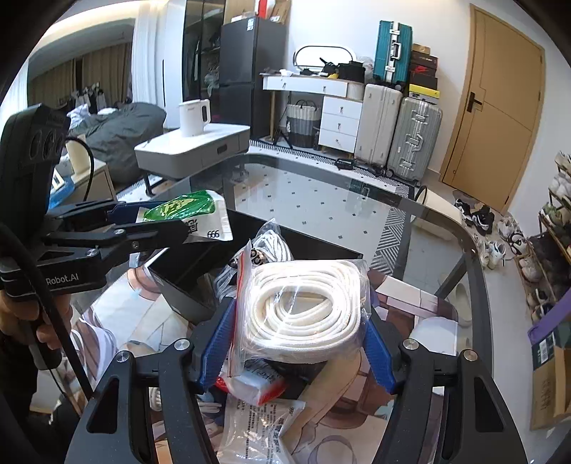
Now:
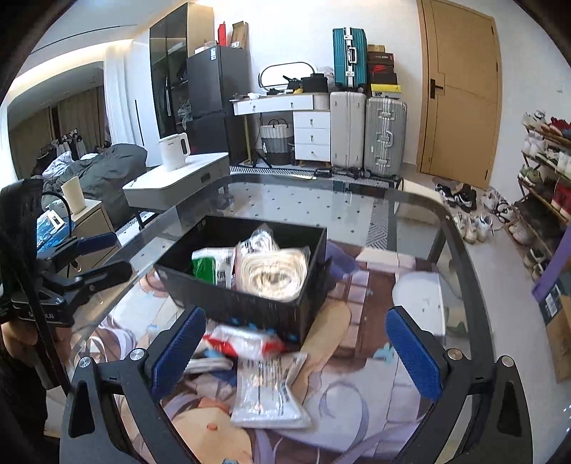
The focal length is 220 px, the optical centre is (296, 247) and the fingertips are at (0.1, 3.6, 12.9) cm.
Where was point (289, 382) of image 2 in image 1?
[281, 434]
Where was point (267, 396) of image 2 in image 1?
[256, 444]
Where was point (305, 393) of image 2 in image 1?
[296, 443]
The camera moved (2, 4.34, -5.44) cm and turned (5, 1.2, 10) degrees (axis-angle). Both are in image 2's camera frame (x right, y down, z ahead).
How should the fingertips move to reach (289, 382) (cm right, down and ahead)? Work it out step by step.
Same point in image 1: (281, 434)
Lens distortion: too large to triangulate
Estimated depth ≈ 17.5 cm
Right of the camera ≈ -0.6 cm
Down from the camera ≈ 12.5 cm
From the fingertips = (right, down, depth) - fingertips = (-0.6, 12.5, 17.5) - (0.1, 3.6, 12.9) = (-0.7, 8.9, 4.6) cm
If I closed now, would that point be between the fingertips? no
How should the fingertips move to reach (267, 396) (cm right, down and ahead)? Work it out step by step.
Same point in image 1: (256, 444)
Lens distortion: too large to triangulate
Estimated depth ≈ 16.4 cm
Right of the camera ≈ -2.6 cm
Down from the camera ≈ 13.5 cm
From the fingertips = (right, down, depth) - fingertips = (-2.6, 13.5, 16.4) - (0.1, 3.6, 12.9) = (-2.7, 9.9, 3.5) cm
If I closed now, would that point be between the fingertips? no
